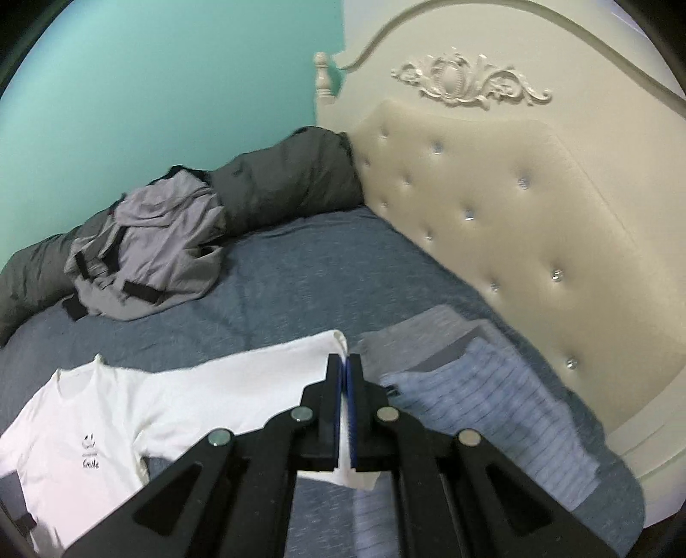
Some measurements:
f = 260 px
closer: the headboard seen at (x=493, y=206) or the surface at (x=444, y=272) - the headboard seen at (x=493, y=206)
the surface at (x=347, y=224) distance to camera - 71 cm
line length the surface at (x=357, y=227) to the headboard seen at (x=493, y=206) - 40 cm
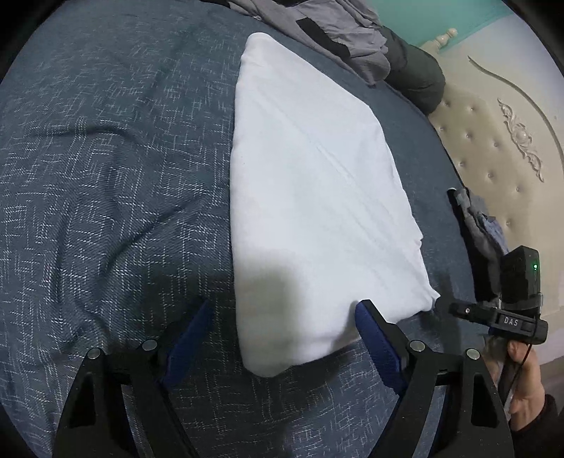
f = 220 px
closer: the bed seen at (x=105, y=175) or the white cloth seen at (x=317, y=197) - the bed
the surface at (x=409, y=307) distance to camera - 15 cm
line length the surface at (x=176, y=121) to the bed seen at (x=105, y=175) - 7 cm
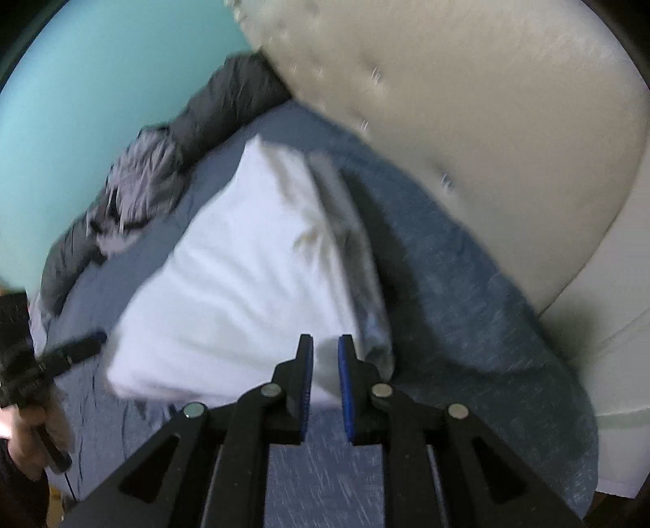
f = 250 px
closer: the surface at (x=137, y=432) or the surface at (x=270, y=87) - the surface at (x=137, y=432)
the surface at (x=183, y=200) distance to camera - 64 cm
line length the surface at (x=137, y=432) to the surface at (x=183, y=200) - 63 cm
